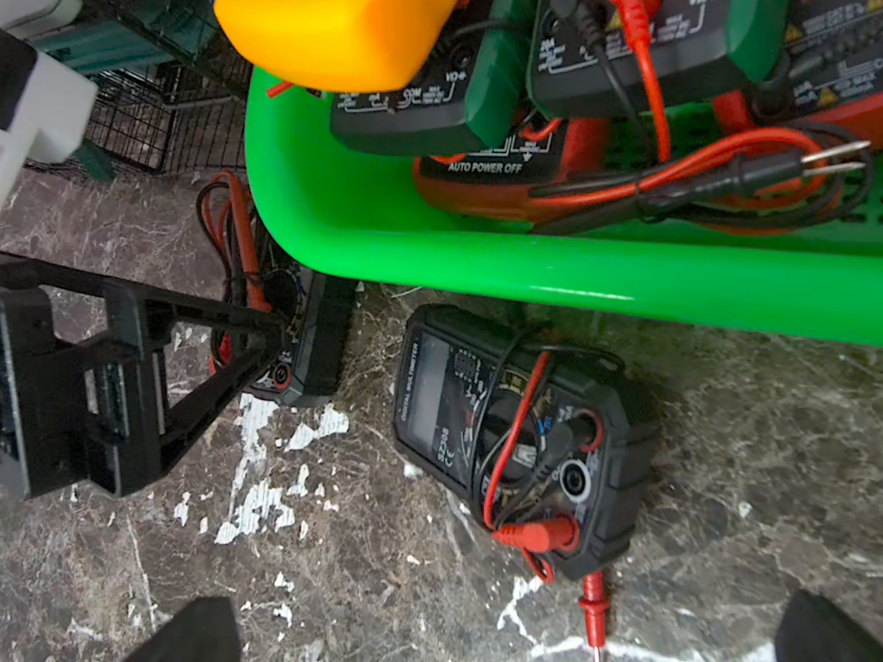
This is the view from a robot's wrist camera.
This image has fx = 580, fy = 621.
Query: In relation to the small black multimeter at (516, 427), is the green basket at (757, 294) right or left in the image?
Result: right
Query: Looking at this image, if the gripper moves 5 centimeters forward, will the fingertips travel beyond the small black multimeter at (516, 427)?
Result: no
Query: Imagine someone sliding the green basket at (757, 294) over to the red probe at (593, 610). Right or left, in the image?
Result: left
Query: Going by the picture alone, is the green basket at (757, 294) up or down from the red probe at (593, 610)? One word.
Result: up
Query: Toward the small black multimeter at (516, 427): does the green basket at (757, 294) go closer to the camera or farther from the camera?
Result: farther
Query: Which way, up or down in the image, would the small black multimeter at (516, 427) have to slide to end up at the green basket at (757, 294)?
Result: up
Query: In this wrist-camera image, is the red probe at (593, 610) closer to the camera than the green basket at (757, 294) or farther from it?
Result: farther
